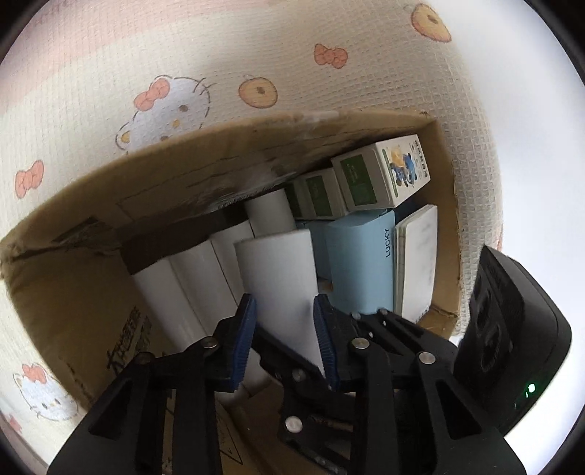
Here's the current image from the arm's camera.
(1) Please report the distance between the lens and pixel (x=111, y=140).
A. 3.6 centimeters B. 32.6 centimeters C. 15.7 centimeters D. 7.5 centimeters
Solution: C
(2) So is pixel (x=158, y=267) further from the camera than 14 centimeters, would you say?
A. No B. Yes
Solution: B
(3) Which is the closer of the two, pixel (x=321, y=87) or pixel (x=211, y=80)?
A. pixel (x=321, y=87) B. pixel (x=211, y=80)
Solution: B
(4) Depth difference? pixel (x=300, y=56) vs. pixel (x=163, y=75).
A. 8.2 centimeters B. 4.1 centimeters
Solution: B
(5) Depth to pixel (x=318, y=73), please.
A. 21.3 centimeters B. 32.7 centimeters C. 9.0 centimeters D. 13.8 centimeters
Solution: A
